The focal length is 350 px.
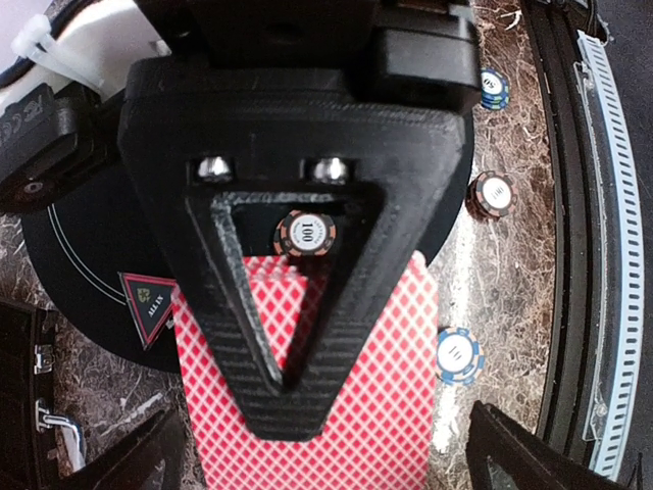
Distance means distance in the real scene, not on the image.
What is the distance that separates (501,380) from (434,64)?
0.272 meters

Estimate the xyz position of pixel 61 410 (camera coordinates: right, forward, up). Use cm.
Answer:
(-24.6, 24.8, -15.8)

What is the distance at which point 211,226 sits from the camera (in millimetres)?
64

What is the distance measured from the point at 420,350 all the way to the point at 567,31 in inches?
18.77

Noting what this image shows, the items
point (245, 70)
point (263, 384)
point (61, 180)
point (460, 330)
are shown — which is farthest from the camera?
point (460, 330)

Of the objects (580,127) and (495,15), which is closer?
(580,127)

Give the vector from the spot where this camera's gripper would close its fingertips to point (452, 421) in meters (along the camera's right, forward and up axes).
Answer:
(0.104, 0.146, -0.084)

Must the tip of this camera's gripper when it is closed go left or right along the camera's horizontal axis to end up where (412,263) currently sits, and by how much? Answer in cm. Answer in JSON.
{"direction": "right", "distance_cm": 2.1}

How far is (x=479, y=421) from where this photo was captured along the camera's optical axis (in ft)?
0.276

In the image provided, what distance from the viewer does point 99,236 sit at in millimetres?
275

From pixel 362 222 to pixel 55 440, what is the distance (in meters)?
0.376

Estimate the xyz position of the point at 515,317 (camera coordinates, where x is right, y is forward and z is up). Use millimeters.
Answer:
(163, 252, -59)

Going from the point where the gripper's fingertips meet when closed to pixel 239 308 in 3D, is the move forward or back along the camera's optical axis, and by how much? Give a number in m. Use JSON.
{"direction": "back", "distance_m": 0.022}

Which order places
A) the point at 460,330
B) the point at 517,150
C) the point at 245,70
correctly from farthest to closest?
the point at 517,150
the point at 460,330
the point at 245,70

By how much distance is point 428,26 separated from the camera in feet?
0.151

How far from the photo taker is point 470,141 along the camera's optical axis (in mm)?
280

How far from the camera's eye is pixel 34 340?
0.230m

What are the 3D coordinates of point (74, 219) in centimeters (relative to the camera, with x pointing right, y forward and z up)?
(-23.3, 28.0, 2.5)

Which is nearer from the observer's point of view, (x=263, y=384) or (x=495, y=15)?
(x=263, y=384)

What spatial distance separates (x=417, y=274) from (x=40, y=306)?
0.355 metres

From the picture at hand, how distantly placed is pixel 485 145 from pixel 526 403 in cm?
22.8

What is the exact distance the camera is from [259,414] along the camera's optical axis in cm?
7.6

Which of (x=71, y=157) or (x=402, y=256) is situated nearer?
(x=402, y=256)

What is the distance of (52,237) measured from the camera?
0.911 ft

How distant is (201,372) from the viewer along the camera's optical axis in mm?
84

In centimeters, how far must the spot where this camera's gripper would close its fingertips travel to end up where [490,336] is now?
20.9

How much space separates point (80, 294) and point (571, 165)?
0.481 meters
